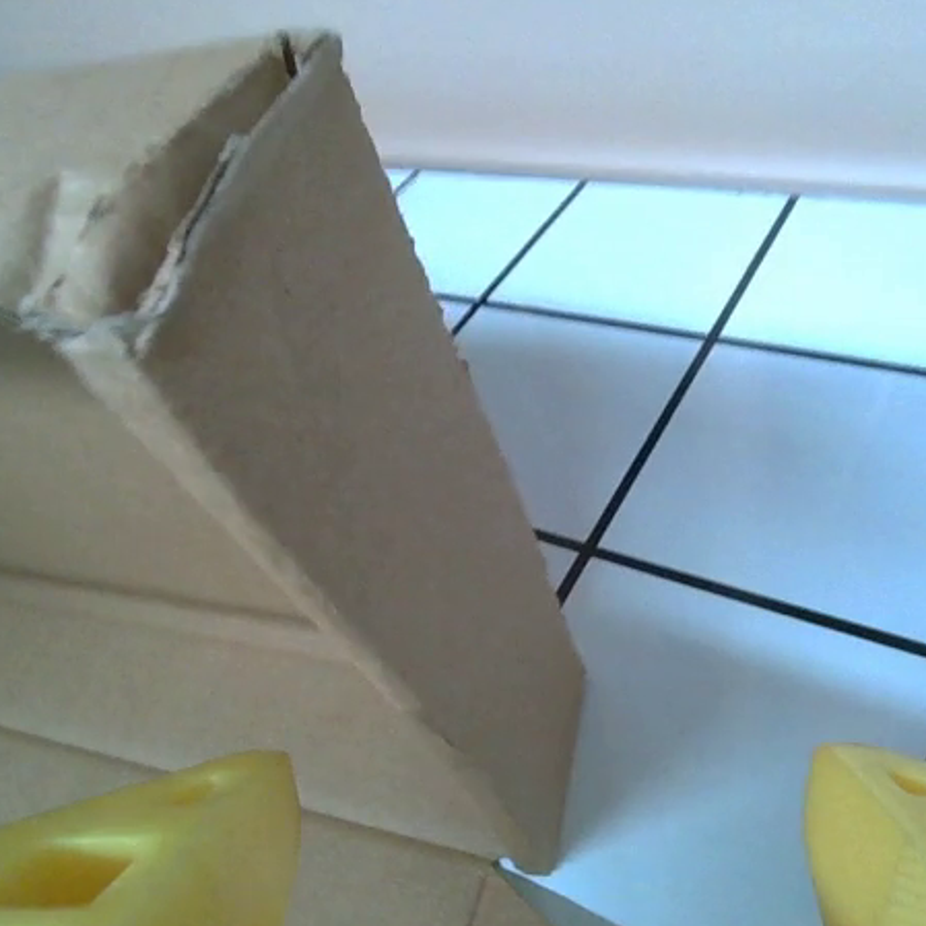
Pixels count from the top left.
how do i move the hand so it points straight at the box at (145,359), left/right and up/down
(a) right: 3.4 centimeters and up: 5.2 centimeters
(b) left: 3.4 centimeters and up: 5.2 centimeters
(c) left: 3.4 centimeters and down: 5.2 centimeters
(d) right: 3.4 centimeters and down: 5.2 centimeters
b
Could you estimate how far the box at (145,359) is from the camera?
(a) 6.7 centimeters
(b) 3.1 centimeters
a
